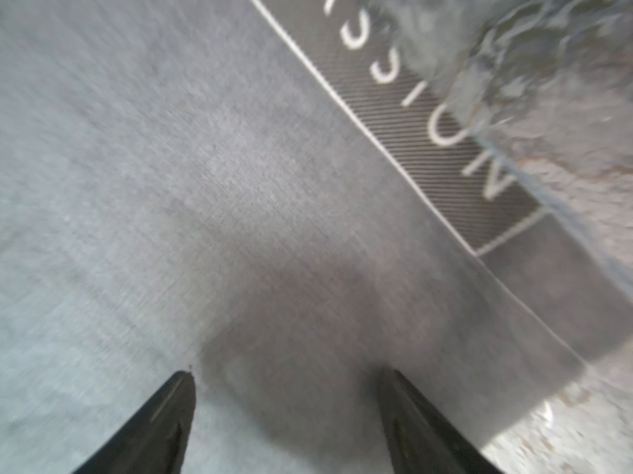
**What distance is the spot at pixel (504, 140) from the camera at?**
110 mm

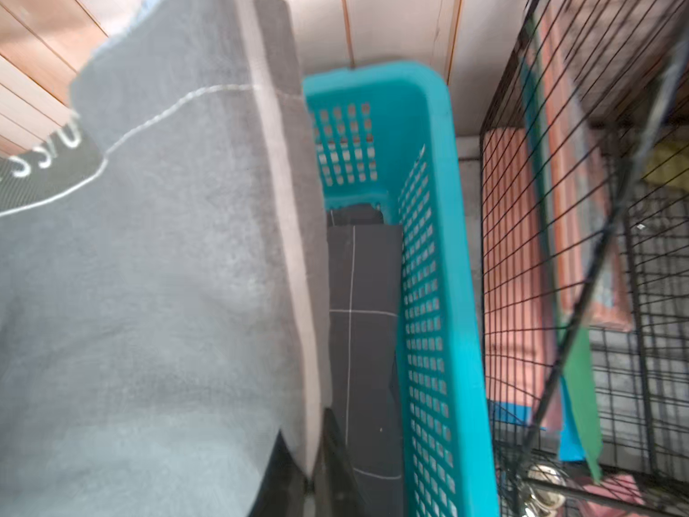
**What distance is the spot at pixel (404, 128) from the camera at?**
215 mm

